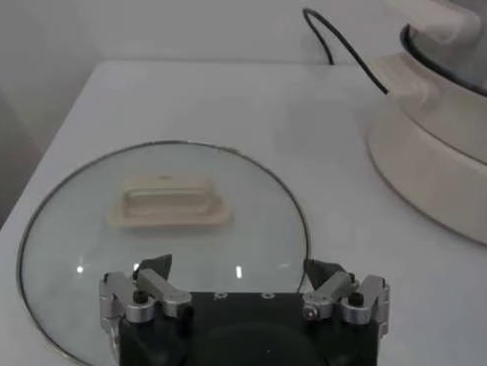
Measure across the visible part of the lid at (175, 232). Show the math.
Physical size ≈ 28.9 cm
Endpoints: (22, 294), (287, 188)
Size in the image = sqrt((287 - 22)^2 + (294 - 188)^2) = 285 px
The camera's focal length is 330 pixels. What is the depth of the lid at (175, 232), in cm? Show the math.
Depth = focal length * physical size / size in the image = 330 * 28.9 / 285 = 33.5 cm
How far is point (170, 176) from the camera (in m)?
0.313
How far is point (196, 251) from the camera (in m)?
0.322
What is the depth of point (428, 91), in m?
0.312
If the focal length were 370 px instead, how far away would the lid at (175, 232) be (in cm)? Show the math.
Depth = focal length * physical size / size in the image = 370 * 28.9 / 285 = 37.5 cm
